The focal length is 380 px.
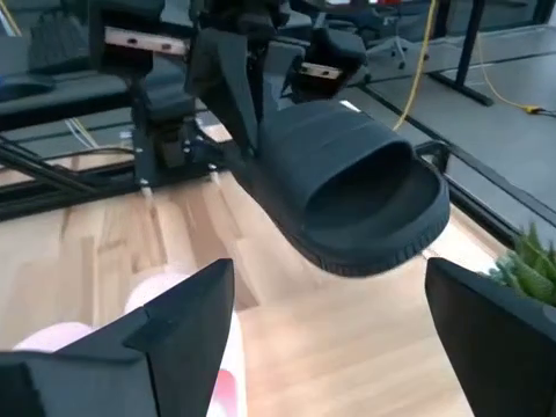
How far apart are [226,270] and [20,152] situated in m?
0.57

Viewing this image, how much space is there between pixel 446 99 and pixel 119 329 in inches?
139.21

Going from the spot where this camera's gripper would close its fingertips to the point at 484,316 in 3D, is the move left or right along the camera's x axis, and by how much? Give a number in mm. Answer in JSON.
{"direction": "right", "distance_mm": 26}

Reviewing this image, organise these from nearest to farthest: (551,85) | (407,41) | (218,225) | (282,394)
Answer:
(282,394) < (218,225) < (551,85) < (407,41)

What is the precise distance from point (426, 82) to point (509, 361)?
12.658 ft

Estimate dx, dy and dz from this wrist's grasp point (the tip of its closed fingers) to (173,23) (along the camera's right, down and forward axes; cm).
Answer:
(-8.1, -13.2, 12.5)

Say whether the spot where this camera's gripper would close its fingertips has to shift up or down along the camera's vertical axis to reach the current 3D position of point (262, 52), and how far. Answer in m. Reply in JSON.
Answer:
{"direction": "up", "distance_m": 0.124}

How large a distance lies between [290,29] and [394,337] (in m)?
0.27

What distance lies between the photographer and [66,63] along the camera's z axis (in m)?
0.88

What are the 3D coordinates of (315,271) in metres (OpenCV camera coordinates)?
(0.047, 0.077, 0.459)

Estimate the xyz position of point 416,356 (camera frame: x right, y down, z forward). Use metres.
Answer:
(0.120, 0.128, 0.317)

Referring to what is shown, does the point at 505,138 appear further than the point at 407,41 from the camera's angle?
No

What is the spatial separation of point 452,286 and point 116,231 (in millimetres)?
526

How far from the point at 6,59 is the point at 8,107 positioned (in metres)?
0.33

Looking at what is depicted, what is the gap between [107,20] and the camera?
0.22 meters

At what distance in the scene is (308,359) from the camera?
1.055ft

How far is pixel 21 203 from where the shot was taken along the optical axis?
0.58 m

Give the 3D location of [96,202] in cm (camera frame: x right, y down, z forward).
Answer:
(-28.1, -1.0, 59.9)

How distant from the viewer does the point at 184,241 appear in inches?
20.36

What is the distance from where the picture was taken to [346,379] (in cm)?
30.6

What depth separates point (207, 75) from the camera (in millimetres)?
235

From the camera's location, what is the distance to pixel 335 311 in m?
0.36

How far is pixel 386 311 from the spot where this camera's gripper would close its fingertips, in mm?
275

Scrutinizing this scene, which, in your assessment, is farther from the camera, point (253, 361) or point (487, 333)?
point (253, 361)

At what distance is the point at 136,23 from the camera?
0.23m

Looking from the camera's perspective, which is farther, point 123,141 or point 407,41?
point 407,41

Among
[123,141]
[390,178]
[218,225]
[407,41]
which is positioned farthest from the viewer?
[407,41]
